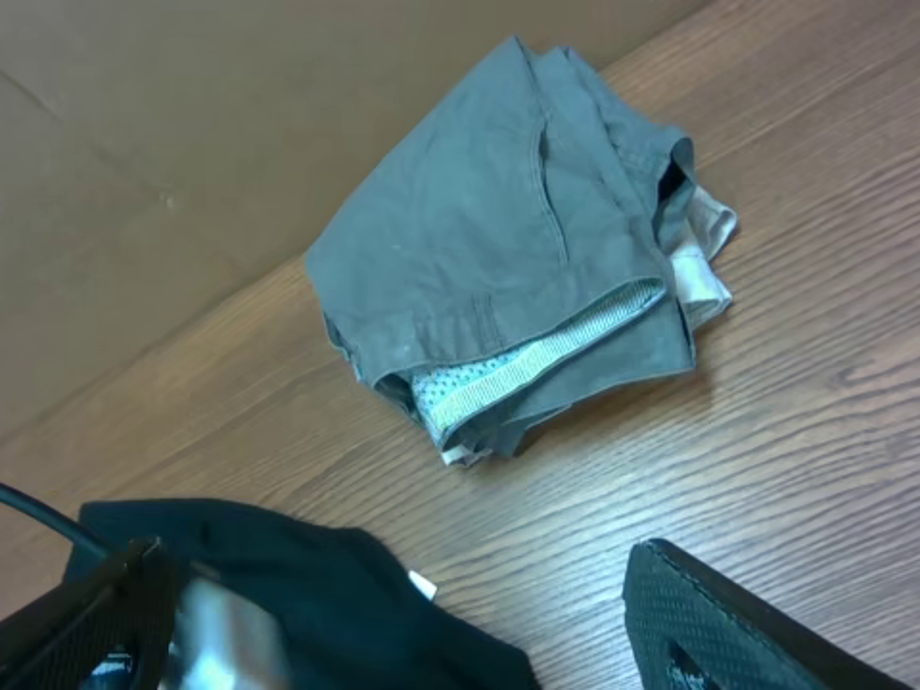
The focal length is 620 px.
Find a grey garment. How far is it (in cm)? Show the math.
Position in the image: (512, 217)
Edges: (397, 403), (671, 129)
Size in the image = sqrt((671 - 397)^2 + (403 - 129)^2) = 387 px
Actual size ≈ 26.4 cm
Distance = focal length * actual size / size in the image = 620 * 26.4 / 387 = 42.3 cm
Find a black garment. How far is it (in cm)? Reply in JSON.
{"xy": [372, 639], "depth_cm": 46.4}
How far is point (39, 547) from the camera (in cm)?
68.0
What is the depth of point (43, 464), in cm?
74.1
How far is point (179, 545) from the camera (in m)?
0.590
